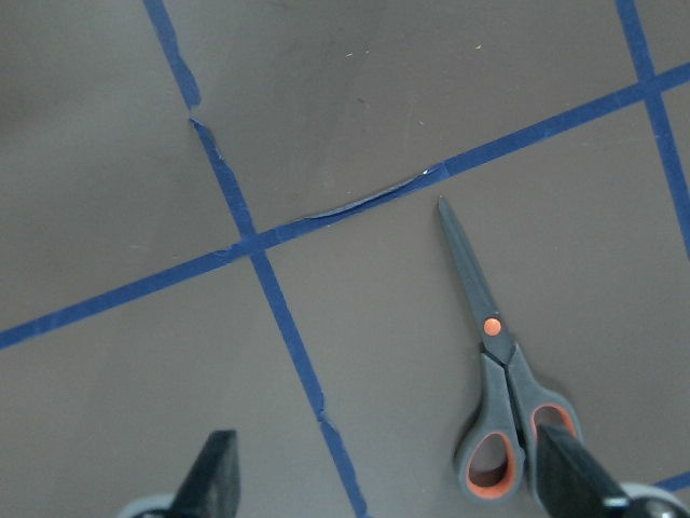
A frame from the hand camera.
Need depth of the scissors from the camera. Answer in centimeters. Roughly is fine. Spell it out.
Thirty centimetres

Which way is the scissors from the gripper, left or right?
Right

